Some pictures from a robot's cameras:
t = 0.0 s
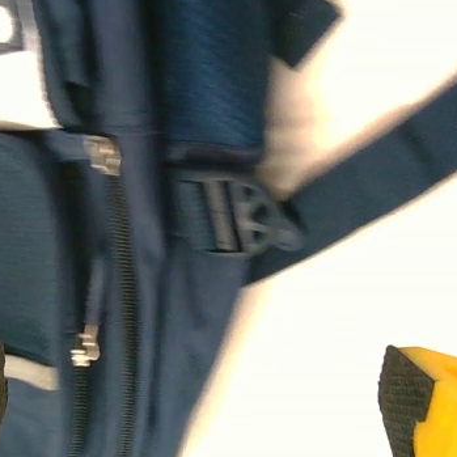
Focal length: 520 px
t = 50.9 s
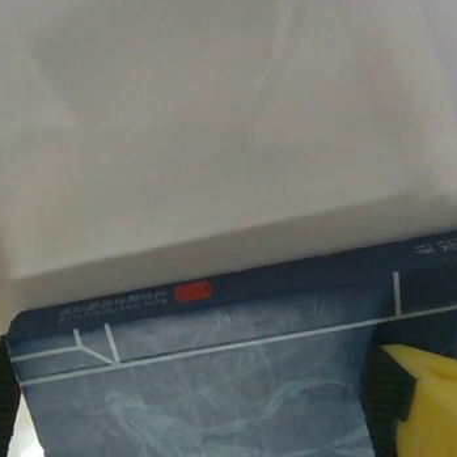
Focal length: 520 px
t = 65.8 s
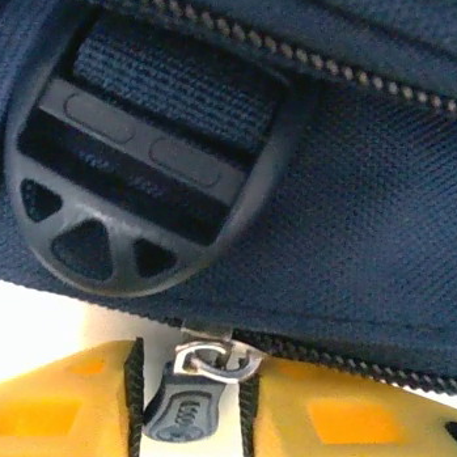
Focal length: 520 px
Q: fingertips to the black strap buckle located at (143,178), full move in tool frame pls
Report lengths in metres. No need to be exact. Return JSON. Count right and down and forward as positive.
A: {"right_m": -0.01, "down_m": -0.05, "forward_m": -0.02}
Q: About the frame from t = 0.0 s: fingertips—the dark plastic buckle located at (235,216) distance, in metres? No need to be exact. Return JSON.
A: {"result_m": 0.08}
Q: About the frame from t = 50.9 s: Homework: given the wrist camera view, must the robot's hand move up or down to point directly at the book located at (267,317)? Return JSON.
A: {"result": "up"}
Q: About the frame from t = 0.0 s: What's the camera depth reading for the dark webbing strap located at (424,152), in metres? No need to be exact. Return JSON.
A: {"result_m": 0.16}
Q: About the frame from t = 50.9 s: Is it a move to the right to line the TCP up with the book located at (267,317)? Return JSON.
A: {"result": true}
